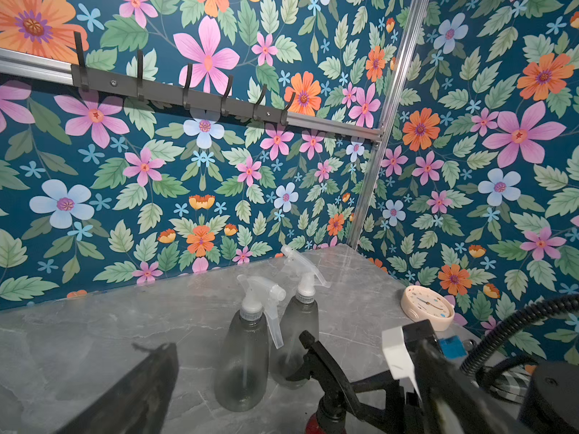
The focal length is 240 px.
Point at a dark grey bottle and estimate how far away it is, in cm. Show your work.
Location: (244, 359)
Opposite edges: (219, 358), (268, 364)
Span in the image = sqrt((268 - 219)**2 + (364 - 358)**2) = 49 px
Actual span ~ 7.1 cm
Depth = focal length * actual span / span in the image = 240 * 7.1 / 49 = 34.8 cm
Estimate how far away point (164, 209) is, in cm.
55.5
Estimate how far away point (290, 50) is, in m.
0.57
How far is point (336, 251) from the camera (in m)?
0.90
